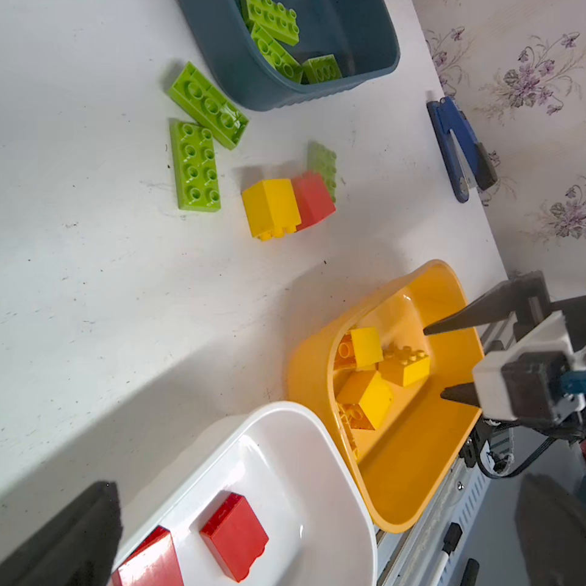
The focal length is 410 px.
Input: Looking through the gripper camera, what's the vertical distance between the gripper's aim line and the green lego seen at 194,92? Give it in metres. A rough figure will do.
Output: Up: 0.06 meters.
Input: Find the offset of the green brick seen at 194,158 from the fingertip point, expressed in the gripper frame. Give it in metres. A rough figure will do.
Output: Left: 0.09 meters / up: 0.02 meters / forward: 0.26 meters.
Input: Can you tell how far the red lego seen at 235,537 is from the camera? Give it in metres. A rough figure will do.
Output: 0.28 meters.
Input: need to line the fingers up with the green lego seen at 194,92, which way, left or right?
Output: Left.
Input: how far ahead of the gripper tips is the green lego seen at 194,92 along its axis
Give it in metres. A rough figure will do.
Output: 0.29 meters.
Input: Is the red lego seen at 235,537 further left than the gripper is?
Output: Yes.
